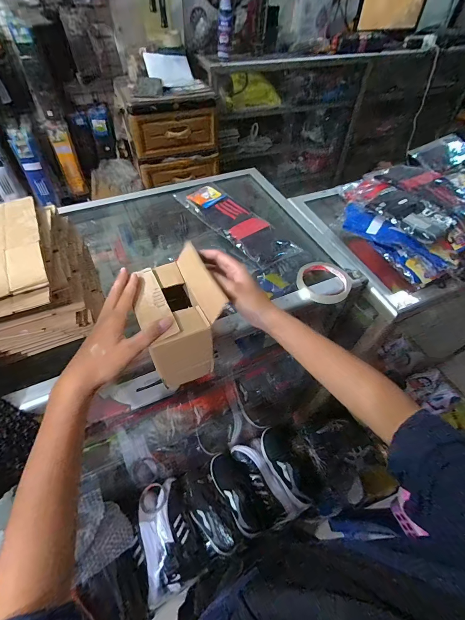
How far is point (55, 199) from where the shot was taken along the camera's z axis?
168.4 cm

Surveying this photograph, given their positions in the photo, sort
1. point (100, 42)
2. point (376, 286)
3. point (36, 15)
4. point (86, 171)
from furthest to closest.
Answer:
point (86, 171) > point (100, 42) > point (36, 15) > point (376, 286)

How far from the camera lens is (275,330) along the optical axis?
39.0 cm

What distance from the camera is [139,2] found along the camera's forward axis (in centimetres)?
135.9

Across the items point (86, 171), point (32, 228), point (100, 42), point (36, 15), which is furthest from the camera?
point (86, 171)

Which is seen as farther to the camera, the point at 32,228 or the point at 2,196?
the point at 2,196

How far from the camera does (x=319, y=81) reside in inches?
68.45

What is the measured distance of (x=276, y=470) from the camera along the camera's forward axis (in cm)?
100.8

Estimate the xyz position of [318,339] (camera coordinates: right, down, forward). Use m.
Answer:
(0.110, 0.037, 0.385)

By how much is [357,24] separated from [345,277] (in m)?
2.195

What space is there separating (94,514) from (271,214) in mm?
888

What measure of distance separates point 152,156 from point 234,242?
119.6 centimetres

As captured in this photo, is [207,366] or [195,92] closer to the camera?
[207,366]

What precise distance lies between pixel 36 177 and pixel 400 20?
244.2 cm

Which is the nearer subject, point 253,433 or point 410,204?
point 410,204

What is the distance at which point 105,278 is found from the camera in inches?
80.59

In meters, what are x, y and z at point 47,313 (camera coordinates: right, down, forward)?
(-0.251, 0.005, 0.404)

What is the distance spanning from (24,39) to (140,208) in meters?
0.823

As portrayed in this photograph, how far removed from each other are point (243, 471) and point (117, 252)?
1488 millimetres

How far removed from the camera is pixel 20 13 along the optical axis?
1218 millimetres

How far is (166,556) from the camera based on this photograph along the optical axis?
877mm

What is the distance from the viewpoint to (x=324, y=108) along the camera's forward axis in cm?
187.9

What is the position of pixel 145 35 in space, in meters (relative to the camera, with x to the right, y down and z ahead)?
(-0.422, -1.324, 1.437)
